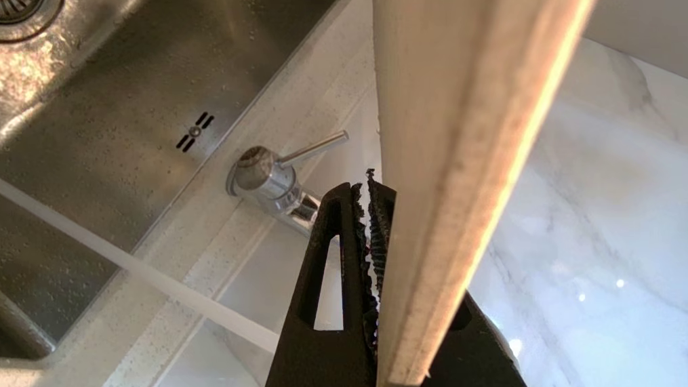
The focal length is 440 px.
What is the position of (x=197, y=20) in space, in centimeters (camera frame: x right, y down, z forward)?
(-17.1, -20.0, 50.6)

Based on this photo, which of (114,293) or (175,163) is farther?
(175,163)

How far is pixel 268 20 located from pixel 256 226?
238 millimetres

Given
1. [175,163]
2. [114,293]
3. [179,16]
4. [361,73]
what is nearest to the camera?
[114,293]

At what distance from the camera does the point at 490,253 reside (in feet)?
1.635

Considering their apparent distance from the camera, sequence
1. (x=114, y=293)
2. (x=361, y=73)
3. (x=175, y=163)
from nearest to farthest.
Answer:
(x=114, y=293)
(x=175, y=163)
(x=361, y=73)

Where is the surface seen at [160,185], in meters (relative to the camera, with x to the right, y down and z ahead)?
(-0.186, -0.008, 0.434)

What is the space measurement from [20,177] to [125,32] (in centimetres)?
19.7

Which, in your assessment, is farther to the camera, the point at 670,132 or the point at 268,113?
the point at 670,132

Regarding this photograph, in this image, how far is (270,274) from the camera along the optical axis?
0.488m

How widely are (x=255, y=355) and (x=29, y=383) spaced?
20.2 cm

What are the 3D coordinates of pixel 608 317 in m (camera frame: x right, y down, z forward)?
(0.277, 0.131, 0.462)

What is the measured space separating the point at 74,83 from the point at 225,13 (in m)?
0.185

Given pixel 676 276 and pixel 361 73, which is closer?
pixel 676 276

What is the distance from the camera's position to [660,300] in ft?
1.520

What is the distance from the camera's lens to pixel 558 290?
478 millimetres

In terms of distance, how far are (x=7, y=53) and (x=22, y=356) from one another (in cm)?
29.0

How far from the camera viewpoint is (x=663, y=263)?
47.8cm

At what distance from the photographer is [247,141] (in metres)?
0.466

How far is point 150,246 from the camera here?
410 millimetres

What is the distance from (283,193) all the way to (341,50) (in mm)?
226

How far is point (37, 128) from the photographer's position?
45.0cm

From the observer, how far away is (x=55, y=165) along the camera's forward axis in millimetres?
437
